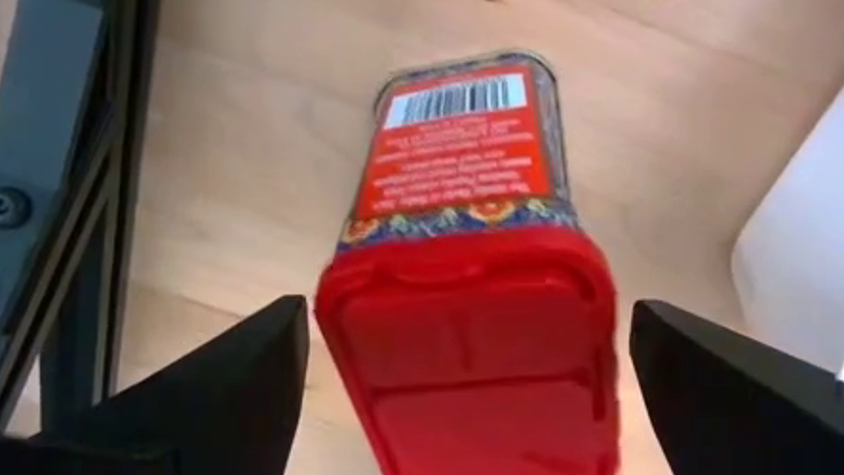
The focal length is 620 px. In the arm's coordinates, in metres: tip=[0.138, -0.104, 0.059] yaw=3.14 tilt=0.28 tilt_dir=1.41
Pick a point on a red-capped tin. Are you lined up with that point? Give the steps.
Red-capped tin: pixel (468, 276)
Spot straight below the gripper: (456, 325)
Error right in the image ≈ 0.000 m
Error up in the image ≈ 0.023 m
Image right, in the arm's axes = (cos(yaw), sin(yaw)) = (cos(3.14), sin(3.14)) = (-1.000, 0.002)
Image up, in the arm's axes = (-sin(yaw), cos(yaw)) = (-0.002, -1.000)
Move = error right × image right + error up × image up = 0.000 × (-1.000, 0.002) + 0.023 × (-0.002, -1.000) = (0.000, -0.023) m
Goal = tip + move = (0.138, -0.104) + (0.000, -0.023) = (0.138, -0.127) m
Distance to move = √(0.000² + (-0.023)²) = 0.023 m
Lined up (within 0.02 m)? 0.023 ≥ 0.02, so no
